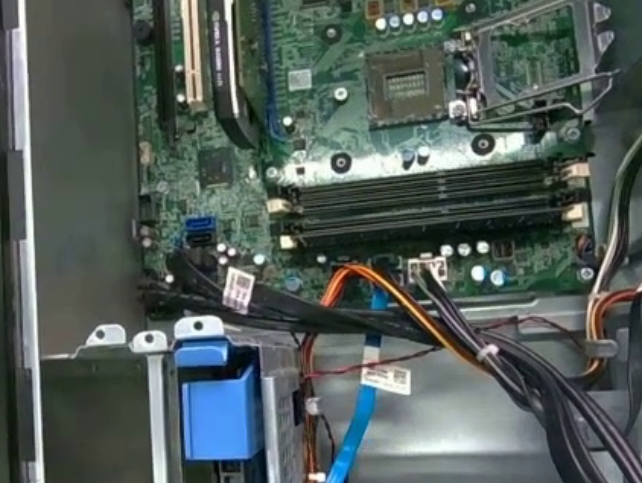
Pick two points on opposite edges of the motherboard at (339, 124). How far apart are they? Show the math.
Physical size ≈ 24.8 cm
Edge pixels: (139, 124), (587, 124)
Apparent size = 587 - 139 = 448 px
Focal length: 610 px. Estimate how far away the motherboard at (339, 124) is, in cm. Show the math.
Distance = focal length × physical size / apparent size = 610 × 24.8 / 448 = 33.8 cm
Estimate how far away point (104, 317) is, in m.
0.29
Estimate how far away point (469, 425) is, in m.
0.33
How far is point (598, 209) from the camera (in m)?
0.31
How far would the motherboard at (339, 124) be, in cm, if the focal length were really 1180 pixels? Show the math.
Distance = focal length × physical size / apparent size = 1180 × 24.8 / 448 = 65.3 cm
